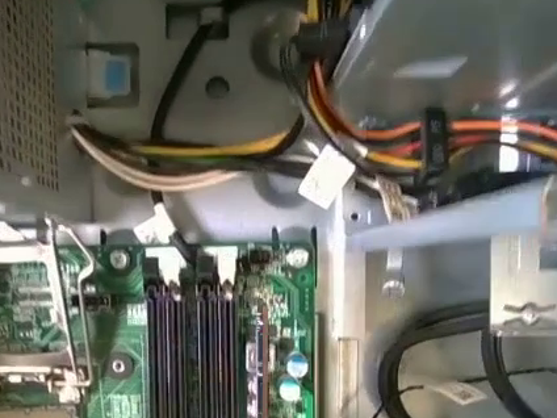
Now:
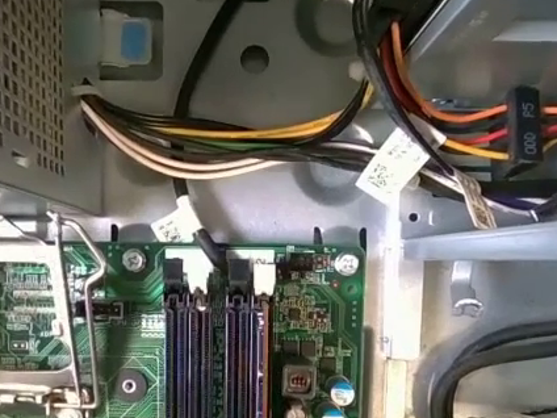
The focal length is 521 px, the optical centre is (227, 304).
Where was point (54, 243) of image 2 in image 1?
[50, 245]
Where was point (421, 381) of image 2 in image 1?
[368, 356]
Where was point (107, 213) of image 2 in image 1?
[95, 220]
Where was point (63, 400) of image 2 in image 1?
[62, 379]
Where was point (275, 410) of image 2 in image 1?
[240, 383]
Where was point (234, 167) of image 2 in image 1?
[202, 179]
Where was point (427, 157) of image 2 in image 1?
[353, 167]
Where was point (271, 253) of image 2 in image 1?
[234, 249]
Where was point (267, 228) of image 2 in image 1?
[232, 229]
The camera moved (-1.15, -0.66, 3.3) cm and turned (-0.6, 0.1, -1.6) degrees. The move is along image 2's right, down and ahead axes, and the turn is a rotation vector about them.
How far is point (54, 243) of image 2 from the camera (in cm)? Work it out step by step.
In image 1: (50, 245)
Lens distortion: small
Without the rotation = (50, 245) rotated by (0.6, -0.1, 1.6) degrees = (51, 234)
Parallax in y = 234 − 243 = -9 px, too small to triangulate
Depth by eye ≈ 15.3 cm
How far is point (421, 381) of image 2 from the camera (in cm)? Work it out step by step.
In image 1: (368, 356)
Lens distortion: small
Without the rotation = (368, 356) rotated by (0.6, -0.1, 1.6) degrees = (365, 354)
Parallax in x = 365 − 421 = -56 px
Pixels from centre = 365 − 227 = 138 px
Depth = (focal length × move right − pixels from centre × move ahead) ÷ parallax = (521 × (-1.15) − 138 × 3.3) ÷ (-56) = (-599.15 − 455.4) ÷ (-56) = -1054.55 ÷ (-56) = 18.8 cm
